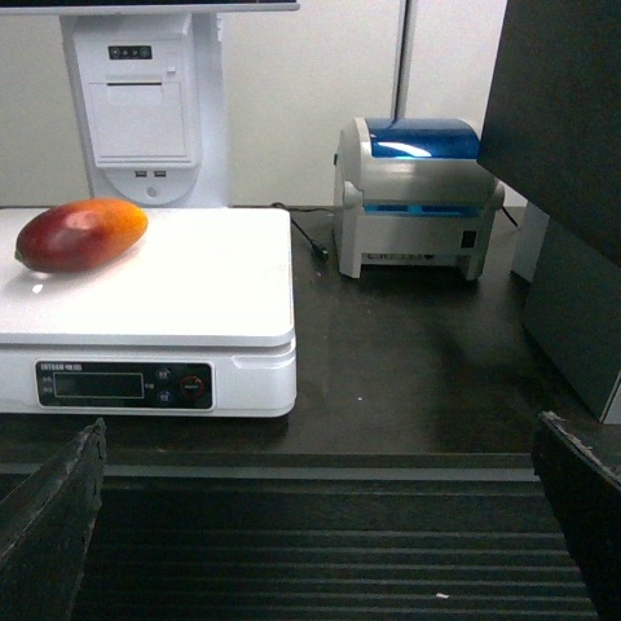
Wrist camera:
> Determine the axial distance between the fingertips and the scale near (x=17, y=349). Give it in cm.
24.3 cm
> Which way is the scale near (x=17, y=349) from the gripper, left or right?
left
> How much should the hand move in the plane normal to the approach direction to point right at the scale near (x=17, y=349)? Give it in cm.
left by 19.4 cm, then down by 14.1 cm
